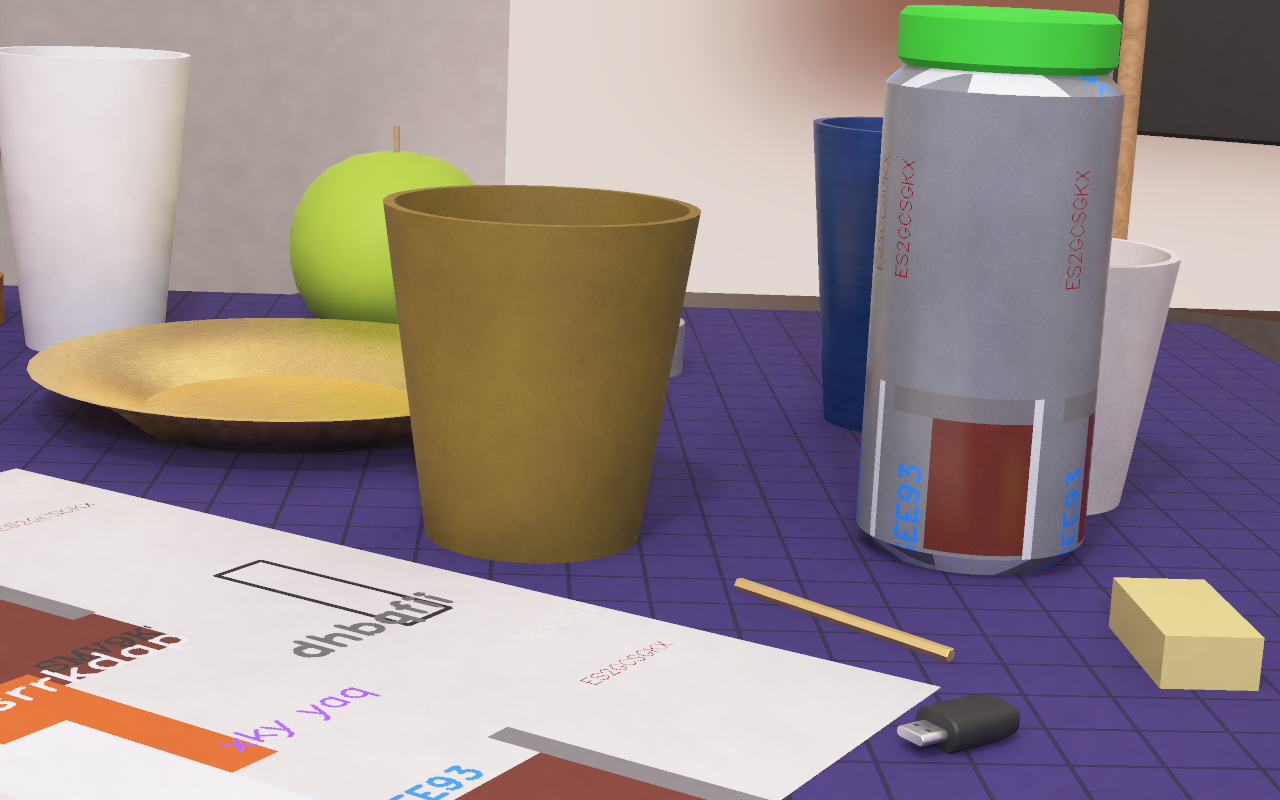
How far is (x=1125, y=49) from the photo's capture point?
2.375 metres

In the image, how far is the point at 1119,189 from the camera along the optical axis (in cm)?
240.6

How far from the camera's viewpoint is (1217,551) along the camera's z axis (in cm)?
58.0

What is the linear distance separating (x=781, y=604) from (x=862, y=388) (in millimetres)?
196

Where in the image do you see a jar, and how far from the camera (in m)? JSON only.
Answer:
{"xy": [989, 286], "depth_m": 0.526}

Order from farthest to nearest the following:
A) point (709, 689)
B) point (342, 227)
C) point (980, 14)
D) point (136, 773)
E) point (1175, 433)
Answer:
point (342, 227), point (1175, 433), point (980, 14), point (709, 689), point (136, 773)

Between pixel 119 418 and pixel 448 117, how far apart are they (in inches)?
189.83

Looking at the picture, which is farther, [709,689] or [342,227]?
[342,227]

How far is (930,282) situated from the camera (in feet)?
1.745

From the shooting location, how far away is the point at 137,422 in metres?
0.650

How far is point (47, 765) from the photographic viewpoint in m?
0.399

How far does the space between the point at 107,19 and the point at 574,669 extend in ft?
13.073

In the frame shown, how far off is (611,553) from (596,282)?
7.8cm

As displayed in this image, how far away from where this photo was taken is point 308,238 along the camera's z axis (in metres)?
0.785

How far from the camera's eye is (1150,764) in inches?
16.69

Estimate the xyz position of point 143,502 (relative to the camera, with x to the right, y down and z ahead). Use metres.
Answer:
(-0.140, 0.029, 0.582)

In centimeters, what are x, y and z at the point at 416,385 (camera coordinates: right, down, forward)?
(-5.9, -0.4, 54.3)

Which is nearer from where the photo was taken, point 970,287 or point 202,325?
point 970,287
